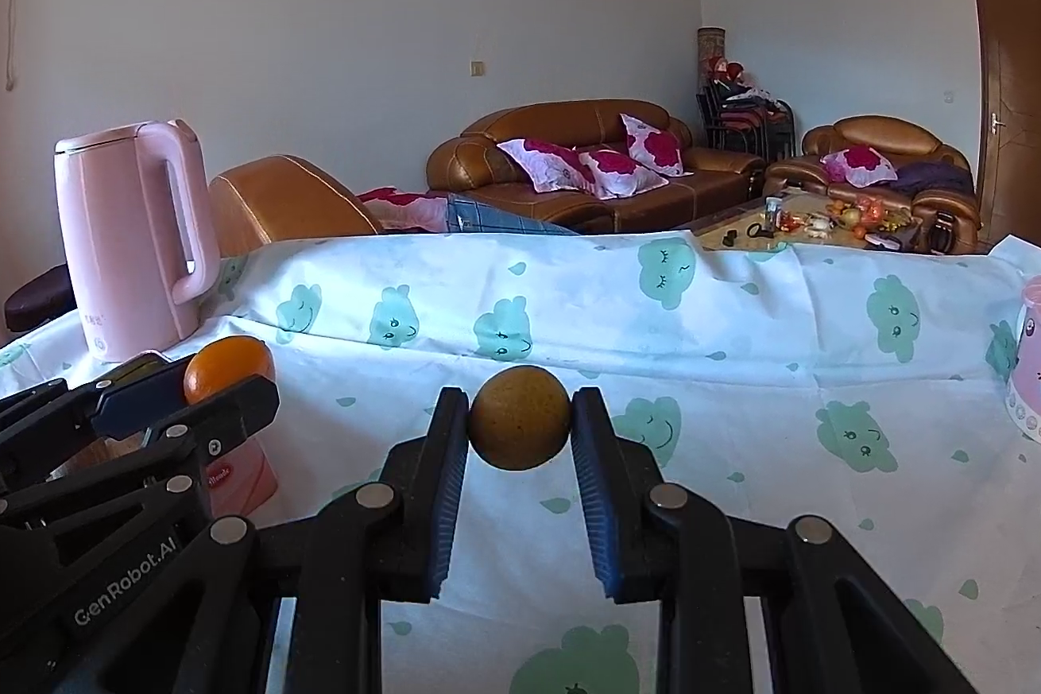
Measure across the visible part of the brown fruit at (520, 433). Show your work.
Physical size ≈ 2.6 cm
Opposite edges: (520, 366), (520, 471)
Size in pixels = 471 - 366 = 105 px
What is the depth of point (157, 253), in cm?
36.3
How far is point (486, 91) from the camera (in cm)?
271.0
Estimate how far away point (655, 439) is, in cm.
24.7
